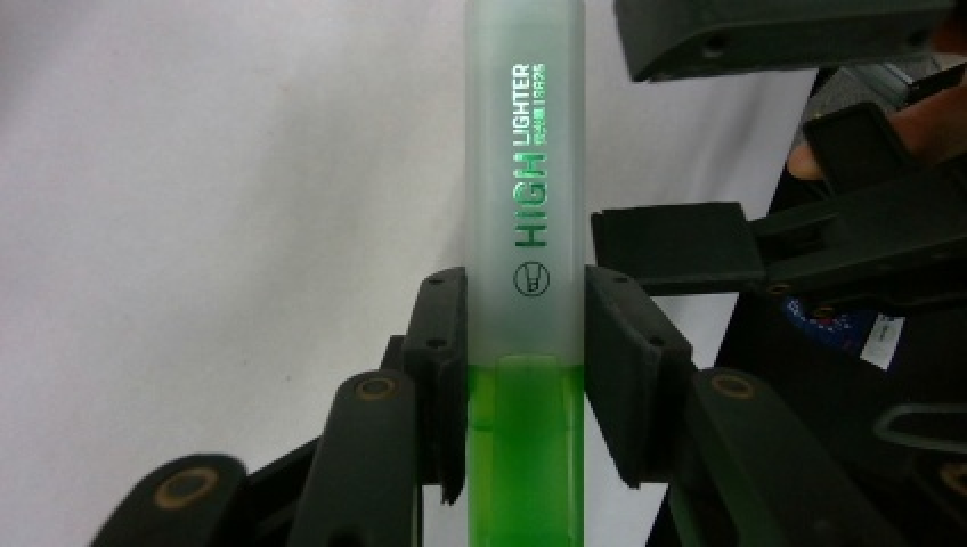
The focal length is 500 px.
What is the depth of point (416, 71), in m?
0.170
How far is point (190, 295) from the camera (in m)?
0.148
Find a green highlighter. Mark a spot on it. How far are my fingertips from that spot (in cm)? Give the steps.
Where the fingertips would meet: at (525, 306), depth ≈ 11.4 cm
Green highlighter: at (525, 33), depth ≈ 8.7 cm
Forward = object depth - fingertip depth = 8.7 - 11.4 = -2.7 cm
Right of the fingertips ≈ -0.2 cm
Down from the fingertips ≈ -5.0 cm
Distance = sqrt(forward^2 + right^2 + down^2) = sqrt((-2.7)^2 + (-0.2)^2 + (-5.0)^2) = 5.7 cm
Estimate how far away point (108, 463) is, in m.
0.140
